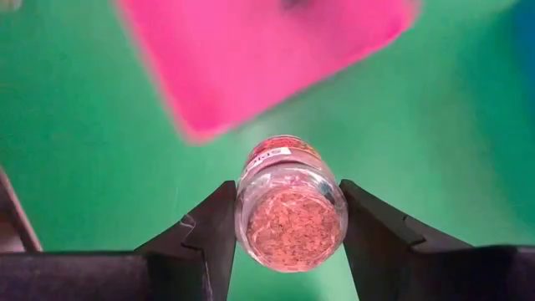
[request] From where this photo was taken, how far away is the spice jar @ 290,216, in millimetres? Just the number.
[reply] 86
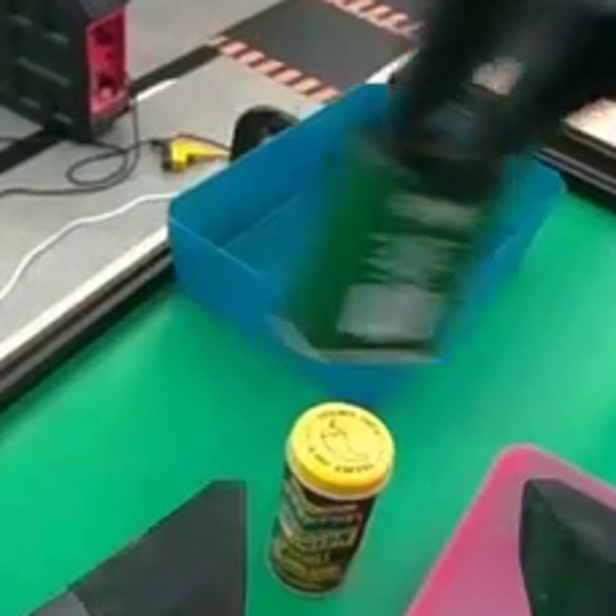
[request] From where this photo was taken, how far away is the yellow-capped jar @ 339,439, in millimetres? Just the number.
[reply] 413
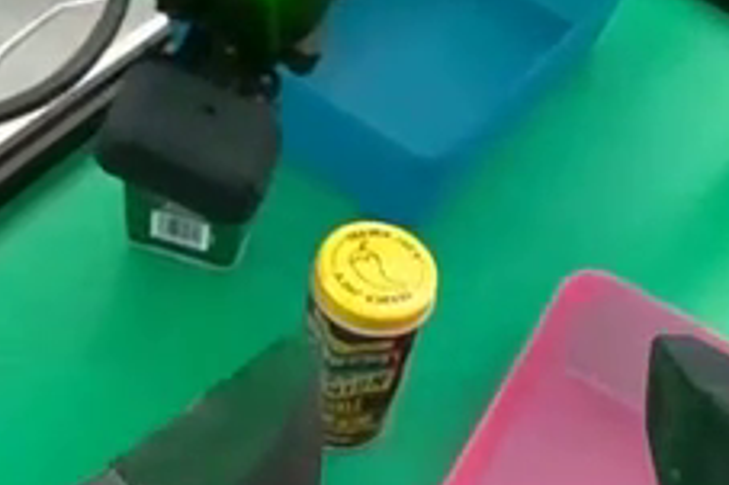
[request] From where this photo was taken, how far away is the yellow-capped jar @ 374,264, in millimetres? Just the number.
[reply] 411
